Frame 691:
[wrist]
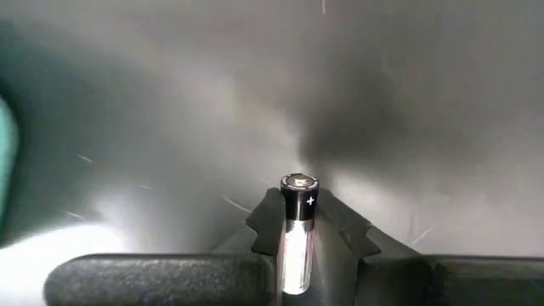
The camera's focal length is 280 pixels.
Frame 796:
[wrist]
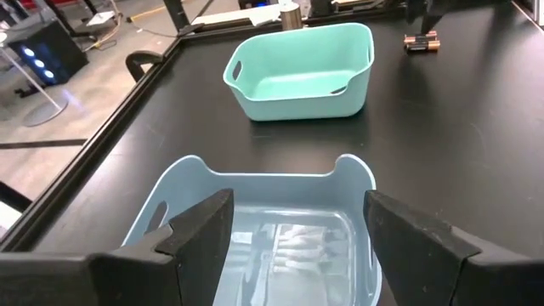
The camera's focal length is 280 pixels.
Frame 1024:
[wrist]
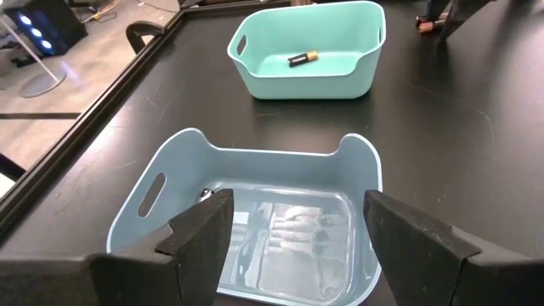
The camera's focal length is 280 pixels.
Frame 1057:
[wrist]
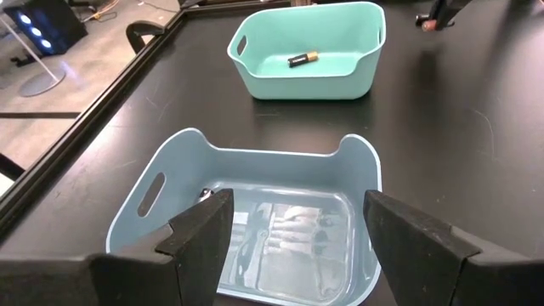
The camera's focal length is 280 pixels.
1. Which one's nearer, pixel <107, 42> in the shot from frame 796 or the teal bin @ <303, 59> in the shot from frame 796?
the teal bin @ <303, 59> in the shot from frame 796
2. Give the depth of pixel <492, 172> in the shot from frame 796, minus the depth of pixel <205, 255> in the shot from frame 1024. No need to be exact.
22 cm
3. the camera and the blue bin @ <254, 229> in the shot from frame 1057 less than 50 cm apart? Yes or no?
yes
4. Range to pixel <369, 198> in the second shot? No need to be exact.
10 cm
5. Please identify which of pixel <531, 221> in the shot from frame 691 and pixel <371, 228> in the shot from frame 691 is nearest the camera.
pixel <371, 228> in the shot from frame 691
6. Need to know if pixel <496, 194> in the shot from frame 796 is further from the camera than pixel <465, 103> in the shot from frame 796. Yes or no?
no
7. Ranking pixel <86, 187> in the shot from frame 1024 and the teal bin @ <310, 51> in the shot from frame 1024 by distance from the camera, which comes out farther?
the teal bin @ <310, 51> in the shot from frame 1024
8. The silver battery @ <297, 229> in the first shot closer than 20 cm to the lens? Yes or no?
yes
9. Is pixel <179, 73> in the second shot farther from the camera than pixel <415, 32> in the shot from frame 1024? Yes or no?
yes
